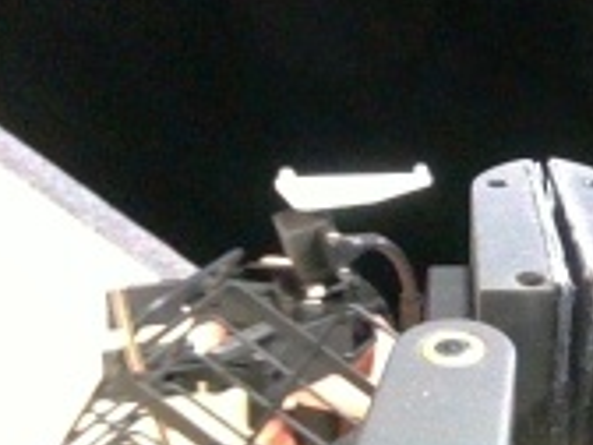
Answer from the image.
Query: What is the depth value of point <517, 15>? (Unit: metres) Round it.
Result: 1.2
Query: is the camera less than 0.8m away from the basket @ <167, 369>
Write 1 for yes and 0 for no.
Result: 1
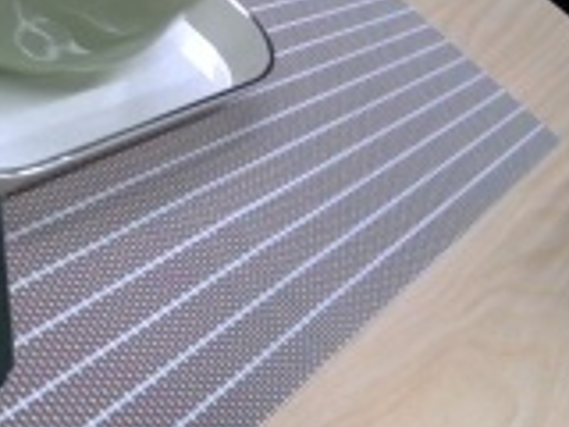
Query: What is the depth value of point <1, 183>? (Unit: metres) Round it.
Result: 0.2
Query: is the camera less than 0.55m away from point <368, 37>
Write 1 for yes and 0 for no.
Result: 1
